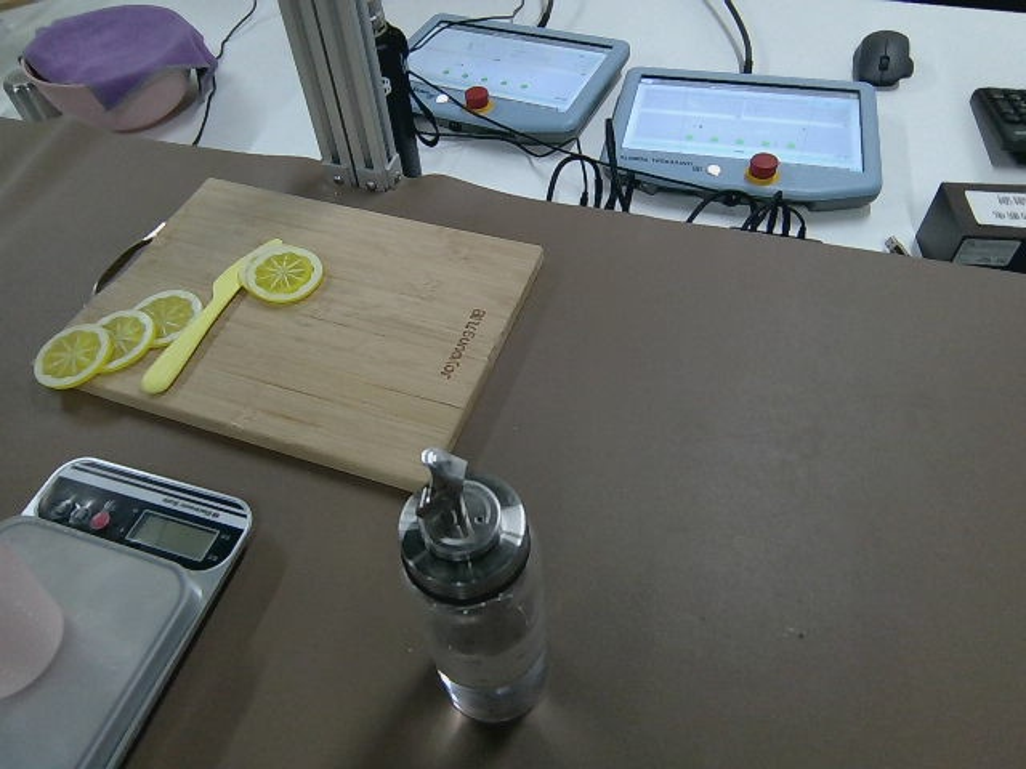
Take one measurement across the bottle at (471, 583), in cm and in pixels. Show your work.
Real span ≈ 5.4 cm
Opposite edges: (416, 601), (540, 562)
Span in pixels = √((540 - 416)² + (601 - 562)²) = 130 px
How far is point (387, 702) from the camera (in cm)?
40.8
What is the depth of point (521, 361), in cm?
55.5
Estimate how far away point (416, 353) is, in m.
0.542
